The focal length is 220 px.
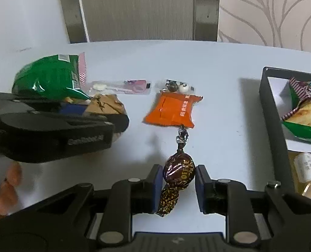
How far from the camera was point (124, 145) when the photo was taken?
0.245m

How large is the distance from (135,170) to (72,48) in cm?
35.2

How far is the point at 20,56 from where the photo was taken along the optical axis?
0.471 m

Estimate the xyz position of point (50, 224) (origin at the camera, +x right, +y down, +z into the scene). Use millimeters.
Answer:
(-33, 31, 60)

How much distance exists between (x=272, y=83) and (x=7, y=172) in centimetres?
31.4

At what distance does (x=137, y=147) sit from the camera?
242 millimetres

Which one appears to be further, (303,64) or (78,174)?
(303,64)

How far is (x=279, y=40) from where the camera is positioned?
48.8 centimetres

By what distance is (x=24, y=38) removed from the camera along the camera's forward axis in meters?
0.594

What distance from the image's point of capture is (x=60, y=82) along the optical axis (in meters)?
0.251

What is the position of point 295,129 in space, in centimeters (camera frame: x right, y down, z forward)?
(14.4, 0.5, 20.1)

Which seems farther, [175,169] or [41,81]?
[41,81]

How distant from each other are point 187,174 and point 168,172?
12 millimetres

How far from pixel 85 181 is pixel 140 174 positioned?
0.187 feet

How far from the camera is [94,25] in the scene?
518 millimetres

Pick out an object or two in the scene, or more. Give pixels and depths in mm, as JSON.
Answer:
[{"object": "black tray", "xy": [273, 127], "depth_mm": 213}, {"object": "brown foil-wrapped candy", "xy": [179, 172], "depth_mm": 140}]

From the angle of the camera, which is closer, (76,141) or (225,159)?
(76,141)

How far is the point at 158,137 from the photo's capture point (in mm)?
249
